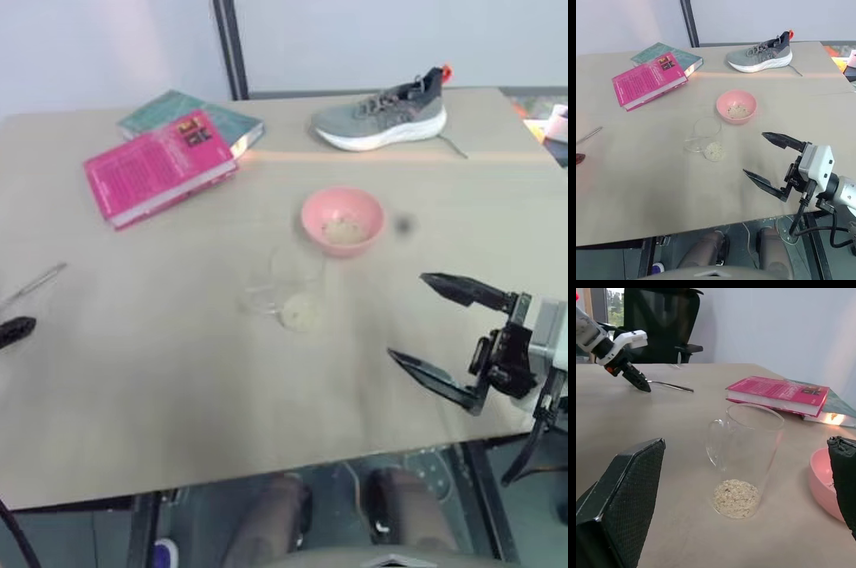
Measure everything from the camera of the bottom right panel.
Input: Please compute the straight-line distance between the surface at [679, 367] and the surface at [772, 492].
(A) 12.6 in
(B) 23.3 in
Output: (B)
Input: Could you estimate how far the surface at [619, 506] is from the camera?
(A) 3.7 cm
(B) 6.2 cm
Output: (B)
